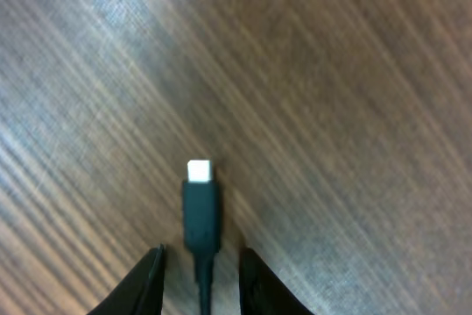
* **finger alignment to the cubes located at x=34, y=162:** no cubes in this image
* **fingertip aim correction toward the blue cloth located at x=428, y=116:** not visible
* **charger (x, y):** x=200, y=206
